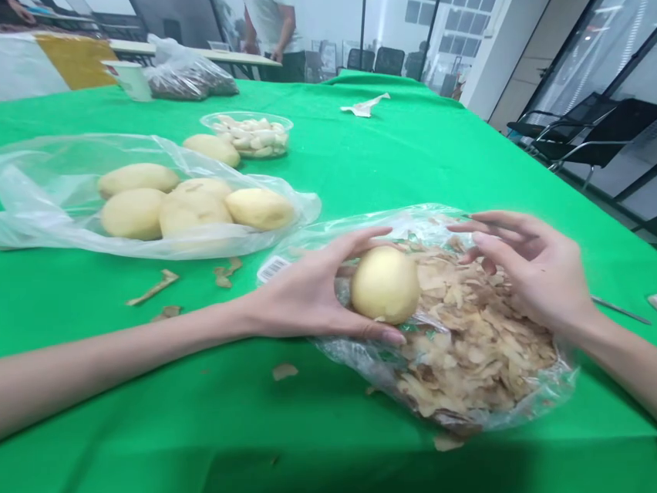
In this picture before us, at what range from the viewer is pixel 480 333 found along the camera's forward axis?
7.23 inches

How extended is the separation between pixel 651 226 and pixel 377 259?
1843 millimetres

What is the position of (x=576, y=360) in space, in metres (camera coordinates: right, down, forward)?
(0.197, 0.124, 0.155)

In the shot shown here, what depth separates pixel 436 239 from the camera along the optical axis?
0.920 ft

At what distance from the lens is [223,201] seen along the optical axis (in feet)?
0.945

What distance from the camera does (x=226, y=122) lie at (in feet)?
1.526

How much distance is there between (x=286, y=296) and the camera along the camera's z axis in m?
0.175

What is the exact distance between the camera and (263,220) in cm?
27.7

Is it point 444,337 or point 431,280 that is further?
point 431,280

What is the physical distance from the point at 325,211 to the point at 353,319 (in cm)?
22.1

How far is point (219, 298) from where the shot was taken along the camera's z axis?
238 mm

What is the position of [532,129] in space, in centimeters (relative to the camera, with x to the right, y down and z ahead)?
(186.7, -145.1, 183.4)

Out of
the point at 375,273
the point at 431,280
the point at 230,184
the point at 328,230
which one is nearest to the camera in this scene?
the point at 375,273

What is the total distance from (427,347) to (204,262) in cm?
22.9

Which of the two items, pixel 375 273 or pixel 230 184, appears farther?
pixel 230 184

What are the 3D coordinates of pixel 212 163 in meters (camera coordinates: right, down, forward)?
(-0.136, -0.135, 0.340)

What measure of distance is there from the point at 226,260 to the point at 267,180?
0.128 metres

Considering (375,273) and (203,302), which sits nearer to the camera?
(375,273)

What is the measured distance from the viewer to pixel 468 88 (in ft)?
11.120

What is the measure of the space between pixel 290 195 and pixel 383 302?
0.214 m

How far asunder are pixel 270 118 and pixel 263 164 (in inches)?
5.10

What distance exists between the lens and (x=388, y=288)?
0.533 feet

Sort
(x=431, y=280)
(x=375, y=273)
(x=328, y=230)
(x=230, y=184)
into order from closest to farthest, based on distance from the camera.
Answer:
(x=375, y=273) < (x=431, y=280) < (x=328, y=230) < (x=230, y=184)
